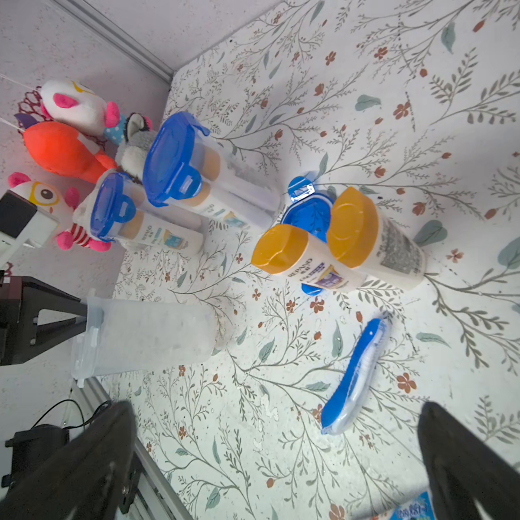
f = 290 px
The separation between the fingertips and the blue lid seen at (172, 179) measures 23.0cm.
